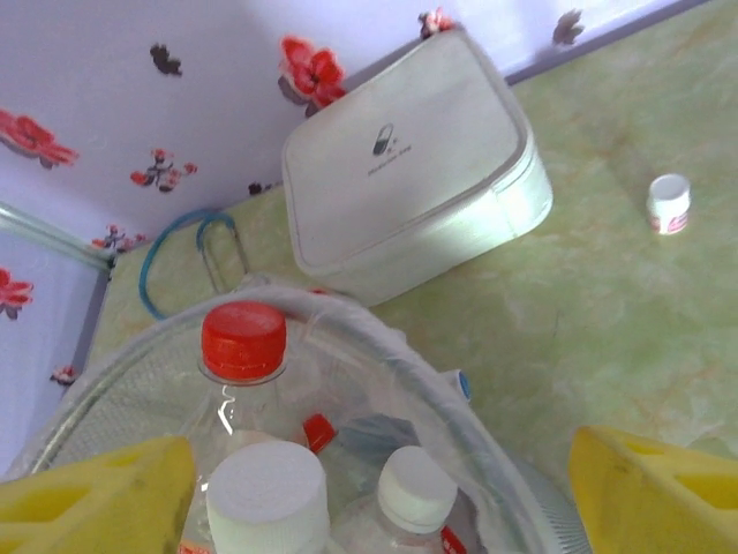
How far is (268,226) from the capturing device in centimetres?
65.7

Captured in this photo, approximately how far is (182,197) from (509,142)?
564 millimetres

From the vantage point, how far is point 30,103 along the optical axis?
57.8 centimetres

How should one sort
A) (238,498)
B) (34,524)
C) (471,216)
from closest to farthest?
(34,524), (238,498), (471,216)

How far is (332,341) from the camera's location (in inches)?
6.19

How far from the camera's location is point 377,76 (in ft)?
1.70

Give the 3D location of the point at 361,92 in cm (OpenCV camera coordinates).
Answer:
(-1.3, -21.5, 52.0)

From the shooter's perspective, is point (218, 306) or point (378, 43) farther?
point (378, 43)

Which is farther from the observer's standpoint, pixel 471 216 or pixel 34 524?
pixel 471 216

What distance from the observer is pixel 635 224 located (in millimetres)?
396

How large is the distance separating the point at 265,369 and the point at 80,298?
86.7cm

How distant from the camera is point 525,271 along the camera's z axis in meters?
0.43

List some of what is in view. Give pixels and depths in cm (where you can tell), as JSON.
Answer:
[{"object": "red cap", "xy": [243, 339], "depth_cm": 15.7}, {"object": "blue cap", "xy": [461, 384]}]

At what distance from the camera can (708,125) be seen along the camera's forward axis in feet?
1.31

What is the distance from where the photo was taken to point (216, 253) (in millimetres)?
696

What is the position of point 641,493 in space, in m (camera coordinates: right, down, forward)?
(0.042, 0.034, 0.069)

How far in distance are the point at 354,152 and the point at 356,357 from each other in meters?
0.38

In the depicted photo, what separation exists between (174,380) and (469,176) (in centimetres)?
29.2
